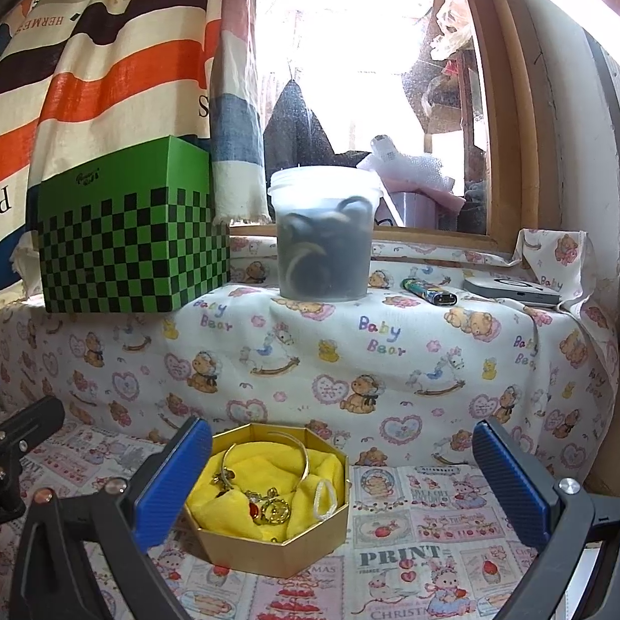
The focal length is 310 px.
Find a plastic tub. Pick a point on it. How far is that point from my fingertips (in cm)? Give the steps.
Where the fingertips would meet: pixel (346, 415), depth ≈ 12.9 cm
Plastic tub: pixel (324, 208), depth ≈ 21.4 cm
Forward = object depth − fingertip depth = 21.4 − 12.9 = 8.5 cm
Right of the fingertips ≈ -1.5 cm
Down from the fingertips ≈ -12.7 cm
Distance = √(forward² + right² + down²) = √(8.5² + (-1.5)² + (-12.7)²) = 15.4 cm
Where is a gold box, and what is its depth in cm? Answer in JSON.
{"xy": [274, 559], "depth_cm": 13.5}
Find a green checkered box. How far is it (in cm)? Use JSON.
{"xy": [128, 237], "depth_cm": 18.1}
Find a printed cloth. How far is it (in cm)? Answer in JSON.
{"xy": [394, 378], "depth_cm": 23.3}
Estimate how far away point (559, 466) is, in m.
0.264
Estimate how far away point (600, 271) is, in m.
0.238
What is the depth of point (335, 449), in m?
0.217
